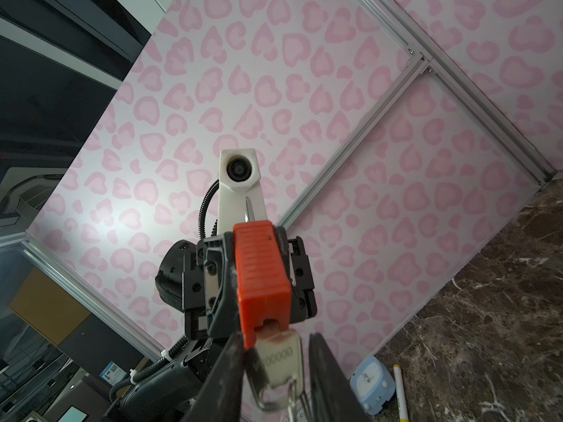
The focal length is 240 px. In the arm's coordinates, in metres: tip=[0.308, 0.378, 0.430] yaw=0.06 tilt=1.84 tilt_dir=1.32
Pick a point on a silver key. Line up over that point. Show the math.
Silver key: pixel (282, 365)
Where the gripper would land: (272, 347)
Offset right in the picture ≈ 0.002 m
Offset up in the picture ≈ -0.008 m
Picture right, in the arm's axes = (cos(yaw), sin(yaw)) = (cos(0.06), sin(0.06)) = (0.998, 0.060)
Picture up, in the arm's axes = (-sin(yaw), cos(yaw)) = (-0.060, 0.998)
Move = offset right × picture right + offset up × picture up = 0.002 × (0.998, 0.060) + (-0.008) × (-0.060, 0.998) = (0.002, -0.008) m
Goal = tip + move = (0.308, 0.378) + (0.002, -0.008) = (0.310, 0.370) m
Distance to move = √(0.002² + (-0.008)²) = 0.008 m
Already lined up (within 0.02 m)? 0.008 < 0.02, so yes
